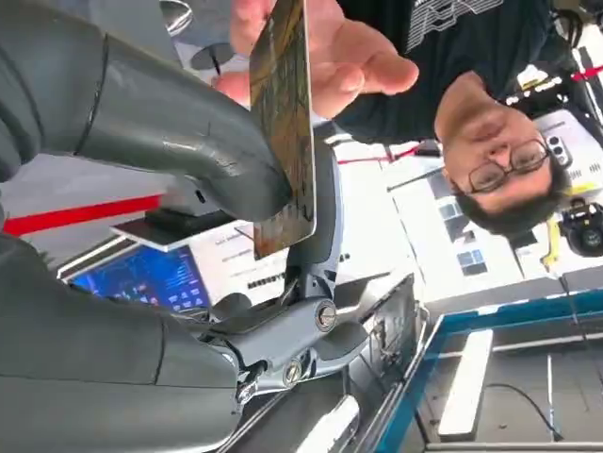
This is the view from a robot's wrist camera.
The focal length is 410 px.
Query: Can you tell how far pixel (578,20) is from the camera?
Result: 163 centimetres
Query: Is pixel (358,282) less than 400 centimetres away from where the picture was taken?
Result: no
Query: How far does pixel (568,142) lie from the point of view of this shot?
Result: 151 centimetres
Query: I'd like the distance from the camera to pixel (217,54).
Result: 242 centimetres
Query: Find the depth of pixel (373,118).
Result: 84 centimetres
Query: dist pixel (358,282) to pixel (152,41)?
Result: 471 centimetres
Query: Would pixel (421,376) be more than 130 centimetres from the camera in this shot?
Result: yes
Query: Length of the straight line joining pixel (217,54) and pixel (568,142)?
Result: 188 centimetres
